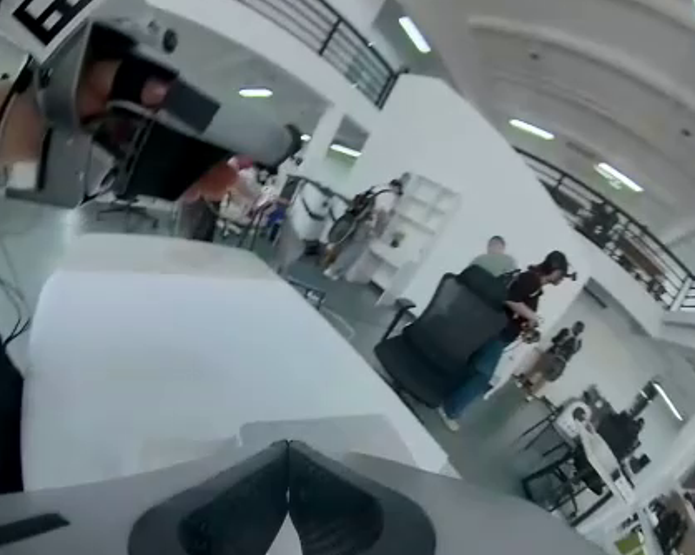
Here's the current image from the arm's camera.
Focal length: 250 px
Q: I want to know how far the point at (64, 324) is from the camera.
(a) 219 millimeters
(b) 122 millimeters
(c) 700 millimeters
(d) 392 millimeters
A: (a)
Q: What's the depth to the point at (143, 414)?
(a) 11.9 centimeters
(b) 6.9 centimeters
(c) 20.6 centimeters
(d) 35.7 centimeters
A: (c)
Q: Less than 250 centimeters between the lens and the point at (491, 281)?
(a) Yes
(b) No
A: (a)
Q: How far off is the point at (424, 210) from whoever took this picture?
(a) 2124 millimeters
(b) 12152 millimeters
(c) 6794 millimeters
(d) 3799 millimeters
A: (d)
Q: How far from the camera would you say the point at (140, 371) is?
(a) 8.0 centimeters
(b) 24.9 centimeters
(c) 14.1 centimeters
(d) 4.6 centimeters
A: (b)
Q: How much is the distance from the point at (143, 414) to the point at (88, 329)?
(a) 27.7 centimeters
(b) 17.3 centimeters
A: (b)
